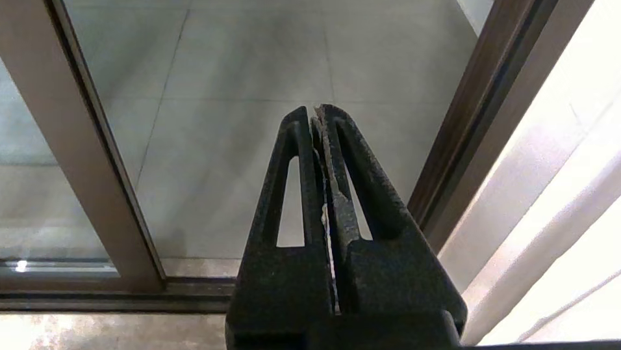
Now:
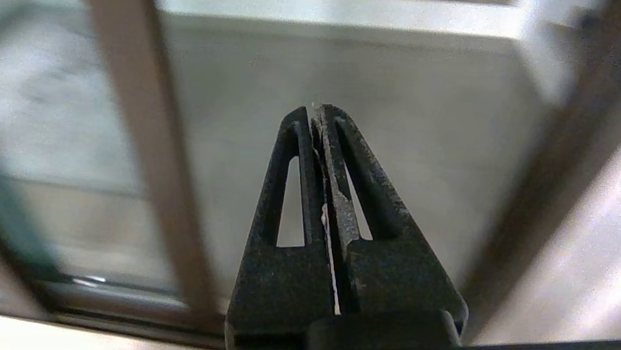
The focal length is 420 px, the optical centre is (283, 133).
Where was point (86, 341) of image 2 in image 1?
[21, 326]
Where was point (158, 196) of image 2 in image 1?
[76, 155]
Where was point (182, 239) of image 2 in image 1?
[112, 201]
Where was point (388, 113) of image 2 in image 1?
[322, 57]
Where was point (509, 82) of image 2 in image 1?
[437, 18]
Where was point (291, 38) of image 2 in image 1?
out of view
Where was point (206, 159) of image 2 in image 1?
[136, 119]
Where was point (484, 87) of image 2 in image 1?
[414, 24]
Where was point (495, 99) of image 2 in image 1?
[425, 35]
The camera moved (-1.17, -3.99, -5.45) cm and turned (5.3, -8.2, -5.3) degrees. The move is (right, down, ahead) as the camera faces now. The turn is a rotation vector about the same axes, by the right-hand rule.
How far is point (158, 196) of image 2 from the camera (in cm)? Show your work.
Match in image 1: (76, 155)
Lens distortion: small
Corrected for the turn = (76, 155) rotated by (-5.3, 8.2, 5.3) degrees = (142, 176)
Disparity in y = 176 − 196 = -20 px
Pixels from centre = 176 − 133 = 43 px
Depth = (focal length × move down − pixels from centre × move ahead) / disparity = (420 × (-3.99) − 43 × (-5.45)) / (-20) = (-1675.8 − (-234.35)) / (-20) = -1441.45 / (-20) = 72.1 cm
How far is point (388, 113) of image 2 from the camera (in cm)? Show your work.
Match in image 1: (322, 57)
Lens distortion: small
Corrected for the turn = (322, 57) rotated by (-5.3, 8.2, 5.3) degrees = (388, 102)
Disparity in y = 102 − 113 = -11 px
Pixels from centre = 102 − 133 = -31 px
Depth = (focal length × move down − pixels from centre × move ahead) / disparity = (420 × (-3.99) − (-31) × (-5.45)) / (-11) = (-1675.8 − 168.95) / (-11) = -1844.75 / (-11) = 167.7 cm
